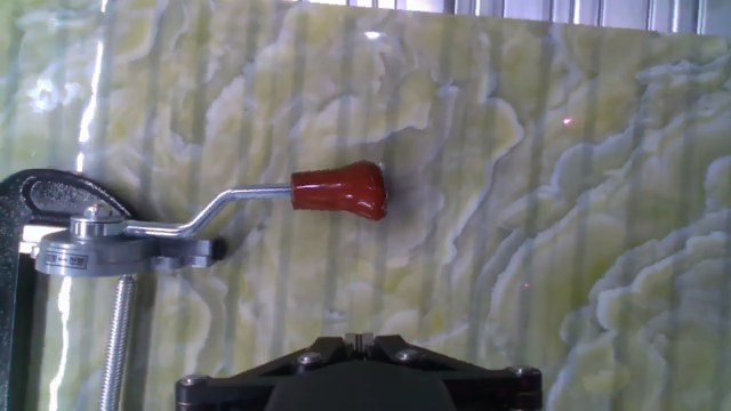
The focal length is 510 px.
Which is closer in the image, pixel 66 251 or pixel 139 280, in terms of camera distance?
pixel 66 251

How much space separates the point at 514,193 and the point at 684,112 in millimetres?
152

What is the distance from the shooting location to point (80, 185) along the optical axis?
1.355 feet

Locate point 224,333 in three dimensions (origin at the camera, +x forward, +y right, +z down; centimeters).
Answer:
(42.9, -12.0, 11.0)

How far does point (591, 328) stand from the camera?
1.383 feet

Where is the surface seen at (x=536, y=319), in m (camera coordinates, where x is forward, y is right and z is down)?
(0.423, 0.136, 0.096)

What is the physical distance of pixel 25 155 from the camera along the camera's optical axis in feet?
1.421

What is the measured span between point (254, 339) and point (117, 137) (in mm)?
203

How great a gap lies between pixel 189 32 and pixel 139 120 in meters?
0.084

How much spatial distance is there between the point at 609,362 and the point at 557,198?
0.140 m

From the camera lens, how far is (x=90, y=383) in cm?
43.1

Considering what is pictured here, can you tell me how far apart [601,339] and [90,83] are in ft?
1.541

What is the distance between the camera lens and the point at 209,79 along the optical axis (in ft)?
1.409

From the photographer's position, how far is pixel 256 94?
42.8 cm

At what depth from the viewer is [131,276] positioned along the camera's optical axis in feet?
1.374

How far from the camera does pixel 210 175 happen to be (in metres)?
0.430

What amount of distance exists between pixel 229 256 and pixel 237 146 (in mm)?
91

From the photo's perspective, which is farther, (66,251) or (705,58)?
(705,58)

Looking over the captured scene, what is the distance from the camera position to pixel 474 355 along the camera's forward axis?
0.423 metres

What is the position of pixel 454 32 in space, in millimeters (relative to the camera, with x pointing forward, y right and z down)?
(425, 70, -138)

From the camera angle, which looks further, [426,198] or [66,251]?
[426,198]
